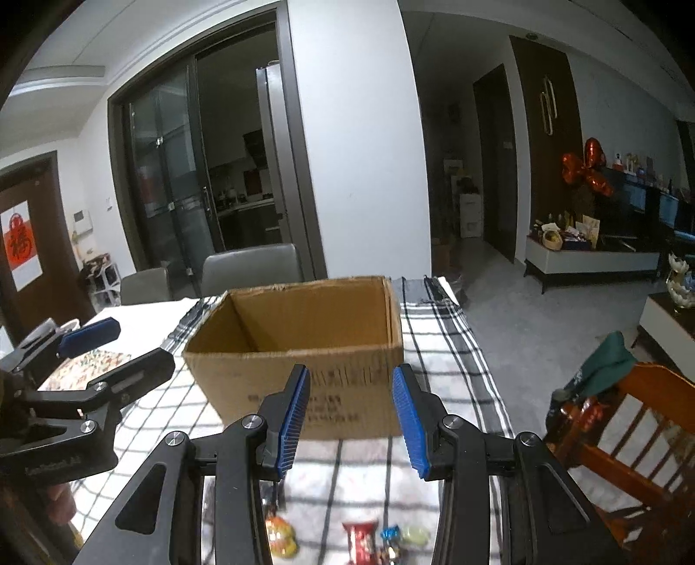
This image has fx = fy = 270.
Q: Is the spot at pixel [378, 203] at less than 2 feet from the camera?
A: No.
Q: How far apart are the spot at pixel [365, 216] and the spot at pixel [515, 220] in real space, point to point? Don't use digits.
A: Six feet.
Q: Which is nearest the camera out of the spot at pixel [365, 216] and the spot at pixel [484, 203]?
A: The spot at pixel [365, 216].
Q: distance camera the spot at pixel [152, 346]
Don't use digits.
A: Two feet.
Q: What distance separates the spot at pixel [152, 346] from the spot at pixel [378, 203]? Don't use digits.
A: Four feet.
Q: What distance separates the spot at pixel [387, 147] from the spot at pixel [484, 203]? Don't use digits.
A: Eight feet.
